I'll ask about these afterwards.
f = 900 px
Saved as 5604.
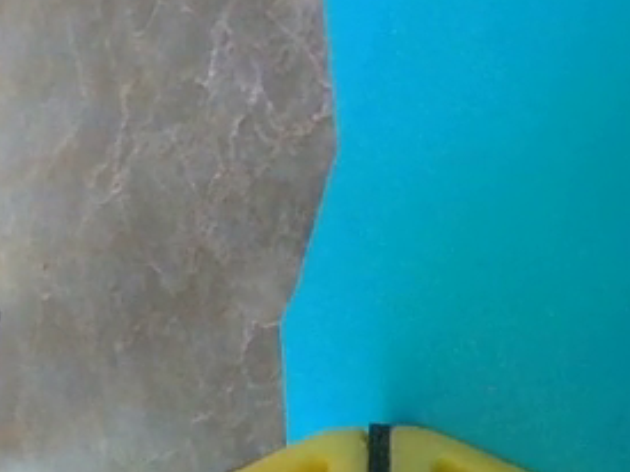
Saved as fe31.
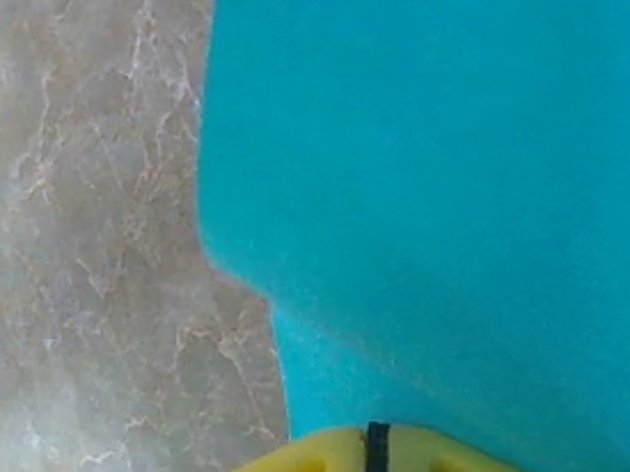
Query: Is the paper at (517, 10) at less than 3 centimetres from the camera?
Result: no
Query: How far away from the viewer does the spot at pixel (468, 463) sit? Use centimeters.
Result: 8 centimetres
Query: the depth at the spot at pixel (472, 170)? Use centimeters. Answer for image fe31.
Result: 7 centimetres
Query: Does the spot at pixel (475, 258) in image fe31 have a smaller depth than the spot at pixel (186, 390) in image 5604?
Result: yes
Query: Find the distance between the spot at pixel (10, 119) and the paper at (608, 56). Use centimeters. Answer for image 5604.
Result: 22 centimetres
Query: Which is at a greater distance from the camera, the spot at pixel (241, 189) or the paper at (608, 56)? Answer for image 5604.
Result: the spot at pixel (241, 189)
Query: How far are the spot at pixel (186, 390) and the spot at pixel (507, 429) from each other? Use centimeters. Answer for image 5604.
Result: 10 centimetres
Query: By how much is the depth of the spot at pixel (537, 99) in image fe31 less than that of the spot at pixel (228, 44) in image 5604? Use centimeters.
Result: 7 centimetres
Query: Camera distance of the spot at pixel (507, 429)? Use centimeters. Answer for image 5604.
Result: 9 centimetres
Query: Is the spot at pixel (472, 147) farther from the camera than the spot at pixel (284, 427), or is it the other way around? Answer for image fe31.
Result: the spot at pixel (284, 427)
